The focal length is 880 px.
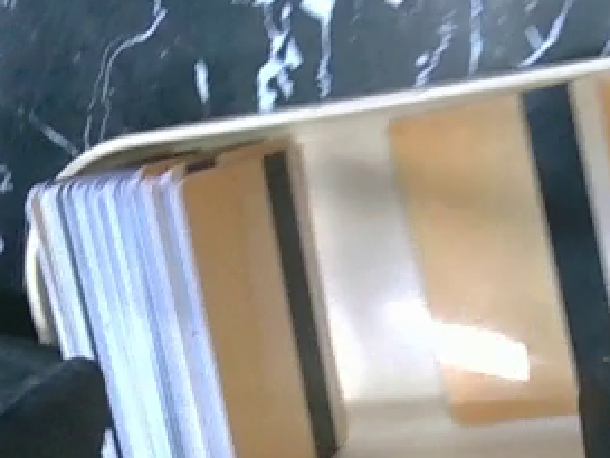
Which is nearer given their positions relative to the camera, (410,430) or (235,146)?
(235,146)

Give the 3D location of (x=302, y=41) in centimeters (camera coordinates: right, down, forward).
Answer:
(0.0, -4.9, 23.7)

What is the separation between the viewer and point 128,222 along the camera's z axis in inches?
7.70

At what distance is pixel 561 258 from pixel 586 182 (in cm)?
2.1

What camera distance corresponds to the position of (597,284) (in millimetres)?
220

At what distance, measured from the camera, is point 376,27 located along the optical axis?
0.756 ft

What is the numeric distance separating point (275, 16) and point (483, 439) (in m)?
0.127

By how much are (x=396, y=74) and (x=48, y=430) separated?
14.1 cm

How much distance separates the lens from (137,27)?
0.250 metres

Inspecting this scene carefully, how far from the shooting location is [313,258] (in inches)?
9.51

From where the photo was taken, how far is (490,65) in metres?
0.224

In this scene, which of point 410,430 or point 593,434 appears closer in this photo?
point 593,434

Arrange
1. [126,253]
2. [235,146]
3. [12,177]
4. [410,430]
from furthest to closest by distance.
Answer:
[12,177] > [410,430] > [235,146] > [126,253]

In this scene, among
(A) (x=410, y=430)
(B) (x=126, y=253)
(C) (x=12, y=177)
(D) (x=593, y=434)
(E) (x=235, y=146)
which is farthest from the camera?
(C) (x=12, y=177)

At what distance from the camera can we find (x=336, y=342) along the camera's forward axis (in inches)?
9.73

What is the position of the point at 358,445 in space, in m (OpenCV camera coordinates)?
(0.015, 0.062, 0.247)

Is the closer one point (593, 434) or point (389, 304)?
point (593, 434)

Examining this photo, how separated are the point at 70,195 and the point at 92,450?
7.4 centimetres

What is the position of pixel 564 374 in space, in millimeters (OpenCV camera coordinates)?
(69, 39, 228)

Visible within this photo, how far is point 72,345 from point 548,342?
0.392 ft

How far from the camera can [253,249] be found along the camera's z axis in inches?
8.46

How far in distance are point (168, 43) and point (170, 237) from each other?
0.076 m

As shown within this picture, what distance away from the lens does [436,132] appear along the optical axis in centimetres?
22.6
